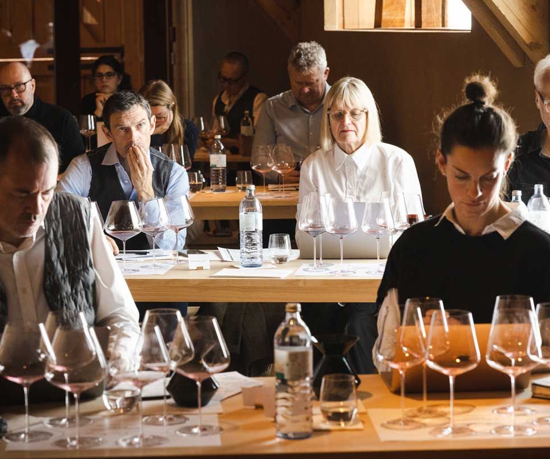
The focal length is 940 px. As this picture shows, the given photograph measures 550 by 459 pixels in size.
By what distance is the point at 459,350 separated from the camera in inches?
68.6

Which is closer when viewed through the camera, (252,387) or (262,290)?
(252,387)

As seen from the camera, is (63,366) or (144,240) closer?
(63,366)

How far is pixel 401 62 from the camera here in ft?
20.6

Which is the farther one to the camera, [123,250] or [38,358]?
[123,250]

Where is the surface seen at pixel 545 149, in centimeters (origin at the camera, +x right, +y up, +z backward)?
(110, 32, -383)

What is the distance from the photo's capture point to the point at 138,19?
400 inches

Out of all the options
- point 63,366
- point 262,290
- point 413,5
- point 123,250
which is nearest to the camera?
point 63,366

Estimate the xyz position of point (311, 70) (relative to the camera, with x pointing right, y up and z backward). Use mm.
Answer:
(225, 982, -5781)

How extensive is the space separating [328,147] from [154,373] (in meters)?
2.62

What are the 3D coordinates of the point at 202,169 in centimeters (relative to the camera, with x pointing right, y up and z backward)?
(-61, 50, -793)

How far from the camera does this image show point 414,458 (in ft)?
5.19

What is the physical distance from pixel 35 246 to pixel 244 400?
2.47 ft

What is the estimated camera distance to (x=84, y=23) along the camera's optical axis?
10.2 meters

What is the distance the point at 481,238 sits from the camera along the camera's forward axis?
2277 millimetres

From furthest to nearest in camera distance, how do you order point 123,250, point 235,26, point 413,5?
point 235,26 → point 413,5 → point 123,250

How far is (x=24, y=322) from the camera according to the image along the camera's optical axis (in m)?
1.68

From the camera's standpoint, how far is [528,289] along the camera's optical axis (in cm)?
223

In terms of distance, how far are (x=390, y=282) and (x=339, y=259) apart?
1.16 meters

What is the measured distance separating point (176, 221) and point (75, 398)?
5.79ft

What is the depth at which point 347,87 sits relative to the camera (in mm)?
4120

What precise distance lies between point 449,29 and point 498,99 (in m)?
0.62

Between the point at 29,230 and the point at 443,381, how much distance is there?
3.33 ft
